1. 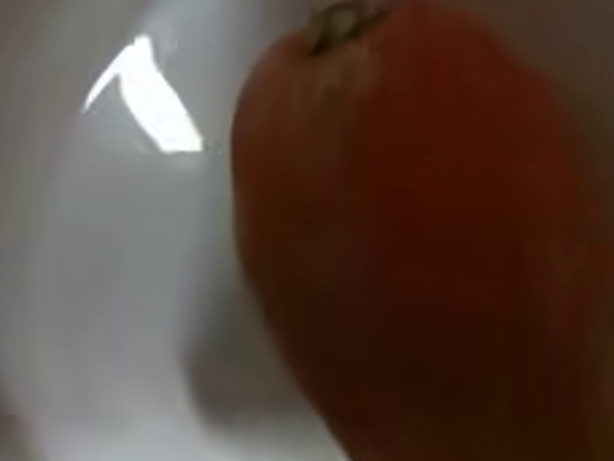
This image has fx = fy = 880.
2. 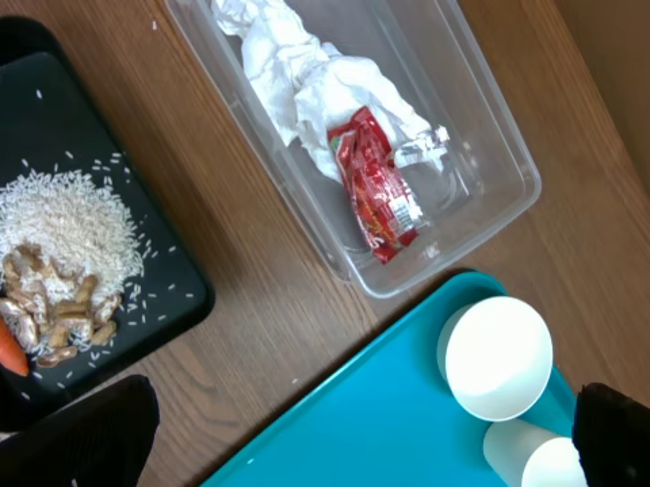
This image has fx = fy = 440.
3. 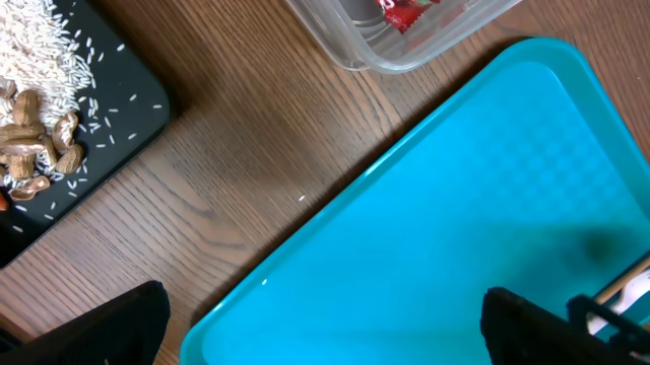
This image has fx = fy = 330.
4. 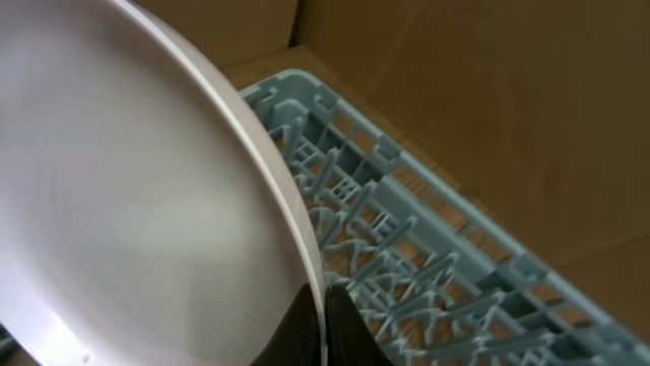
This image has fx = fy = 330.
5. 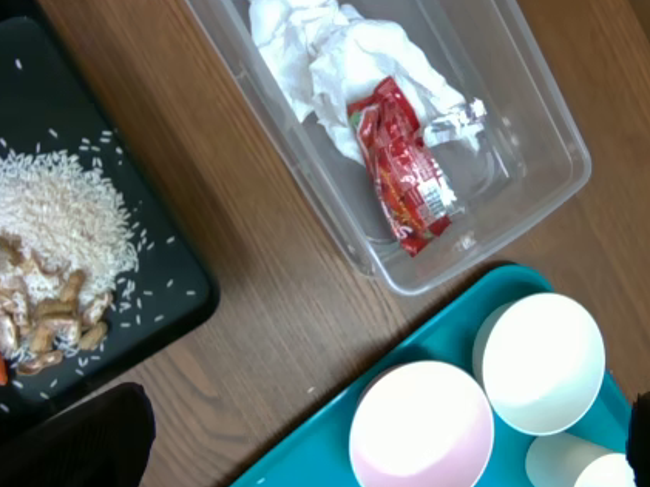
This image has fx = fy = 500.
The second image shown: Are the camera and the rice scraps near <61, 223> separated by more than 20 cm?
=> yes
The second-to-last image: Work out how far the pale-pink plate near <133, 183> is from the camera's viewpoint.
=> It's about 11.1 cm away.
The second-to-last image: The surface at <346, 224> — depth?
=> 39.3 cm from the camera.
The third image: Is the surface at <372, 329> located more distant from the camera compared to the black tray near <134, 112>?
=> yes
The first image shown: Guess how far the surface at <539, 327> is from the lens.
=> 8.6 cm.
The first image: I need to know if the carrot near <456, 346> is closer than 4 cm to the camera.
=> no
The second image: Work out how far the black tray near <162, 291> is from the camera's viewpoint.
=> Estimated at 39.8 cm.
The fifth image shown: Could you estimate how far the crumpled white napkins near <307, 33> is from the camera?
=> It's roughly 37.6 cm from the lens.
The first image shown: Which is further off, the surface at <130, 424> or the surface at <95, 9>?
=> The surface at <130, 424> sits farther back.
